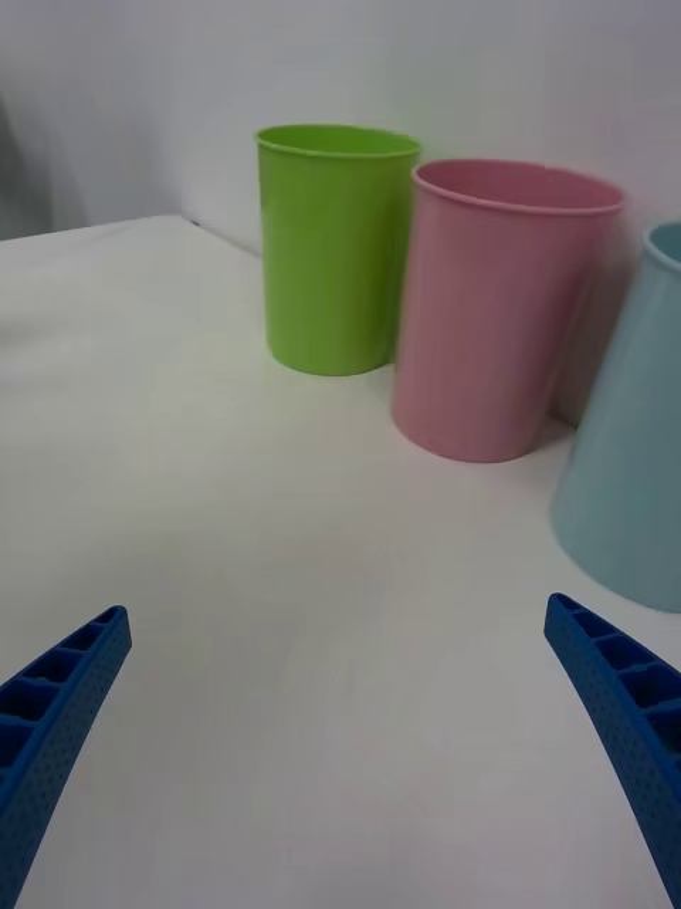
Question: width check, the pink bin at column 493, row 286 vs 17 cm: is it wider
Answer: No.

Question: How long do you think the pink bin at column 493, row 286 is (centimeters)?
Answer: 26.3 cm.

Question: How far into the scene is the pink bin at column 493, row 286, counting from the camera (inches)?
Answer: 15.9 in.

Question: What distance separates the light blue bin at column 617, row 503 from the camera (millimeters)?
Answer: 369 mm.

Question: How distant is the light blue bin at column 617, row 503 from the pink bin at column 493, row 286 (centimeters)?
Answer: 17.5 cm.

